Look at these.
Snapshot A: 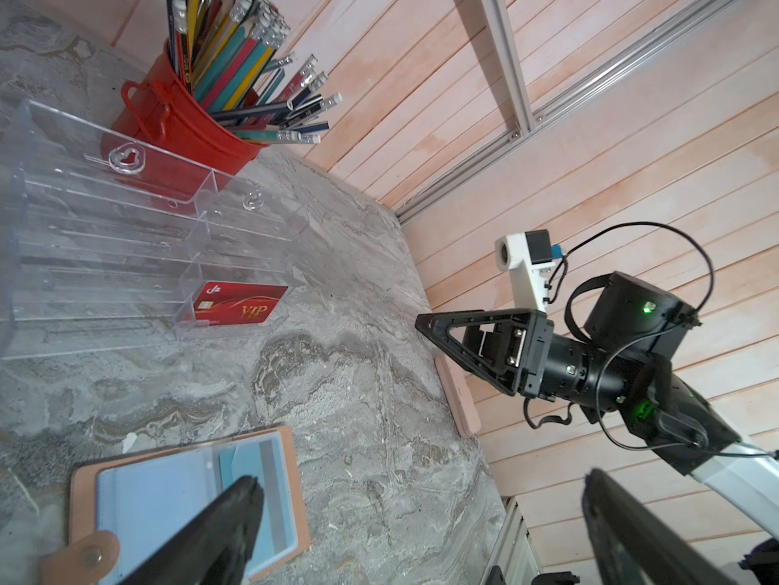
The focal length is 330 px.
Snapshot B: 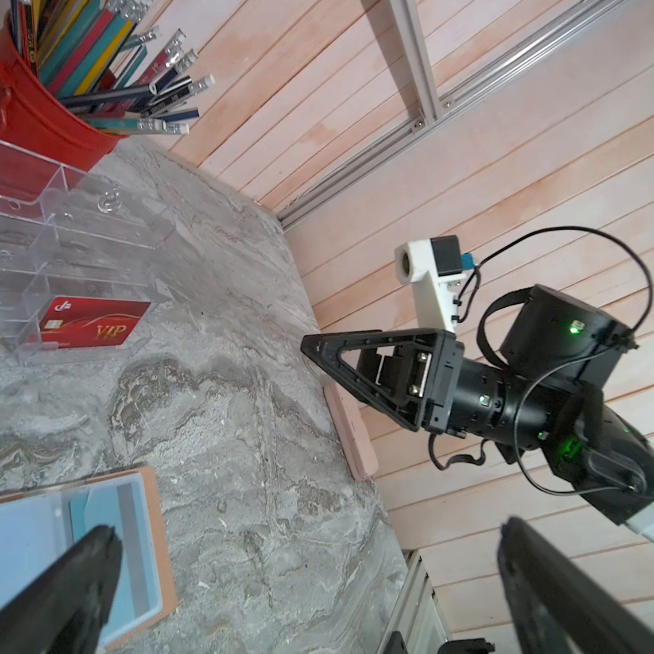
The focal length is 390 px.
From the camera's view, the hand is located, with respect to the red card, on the right.
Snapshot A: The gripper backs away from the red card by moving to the right.
